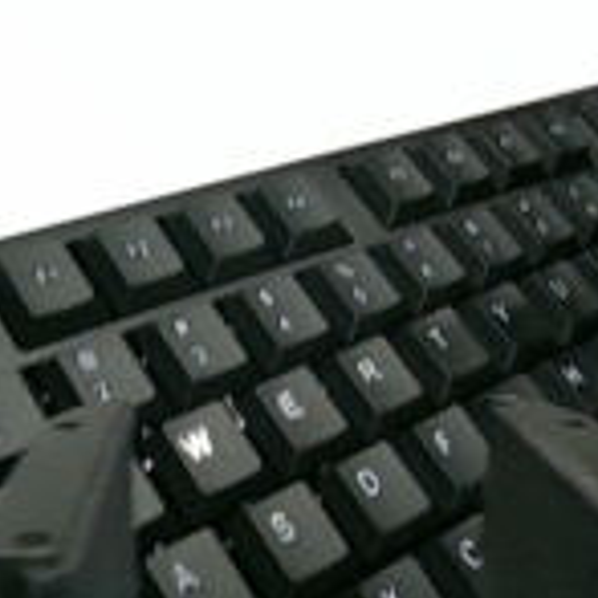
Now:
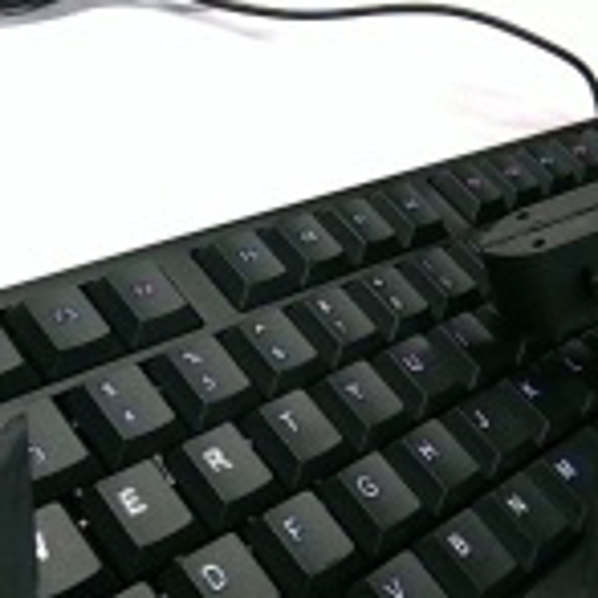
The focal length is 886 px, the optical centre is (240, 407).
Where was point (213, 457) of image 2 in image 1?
[365, 368]
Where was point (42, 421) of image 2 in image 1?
[205, 325]
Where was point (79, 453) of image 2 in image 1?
[238, 358]
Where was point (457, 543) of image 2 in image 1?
out of view
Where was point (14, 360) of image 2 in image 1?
[176, 265]
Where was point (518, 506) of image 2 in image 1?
out of view
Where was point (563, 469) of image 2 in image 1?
out of view
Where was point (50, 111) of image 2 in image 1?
[191, 26]
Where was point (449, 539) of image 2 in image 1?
hidden
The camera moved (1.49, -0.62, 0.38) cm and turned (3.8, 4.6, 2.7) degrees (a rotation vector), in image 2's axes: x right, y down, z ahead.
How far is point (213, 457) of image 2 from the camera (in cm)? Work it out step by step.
Same point in image 1: (365, 368)
Lens distortion: small
With the camera's turn undone = (365, 368) rotated by (-3.8, -4.6, -2.7) degrees = (292, 423)
Parallax in x = 292 - 213 = 79 px
Pixels from centre = 292 - 240 = 52 px
Depth = (focal length * move right - pixels from centre * move ahead) / parallax = (886 * 1.49 - 52 * 0.38) / 79 = (1320.14 - 19.76) / 79 = 1300.38 / 79 = 16.5 cm
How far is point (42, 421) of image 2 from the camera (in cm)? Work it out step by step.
Same point in image 1: (205, 325)
Lens distortion: small
With the camera's turn undone = (205, 325) rotated by (-3.8, -4.6, -2.7) degrees = (131, 387)
Parallax in x = 131 - 42 = 89 px
Pixels from centre = 131 - 240 = -109 px
Depth = (focal length * move right - pixels from centre * move ahead) / parallax = (886 * 1.49 - (-109) * 0.38) / 89 = (1320.14 - (-41.42)) / 89 = 1361.56 / 89 = 15.3 cm
